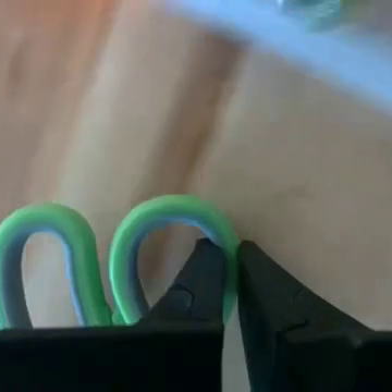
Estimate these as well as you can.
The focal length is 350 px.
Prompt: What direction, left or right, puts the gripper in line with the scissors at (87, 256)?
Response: left

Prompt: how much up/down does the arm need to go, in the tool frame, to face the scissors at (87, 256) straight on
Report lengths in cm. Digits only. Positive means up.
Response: +0.3

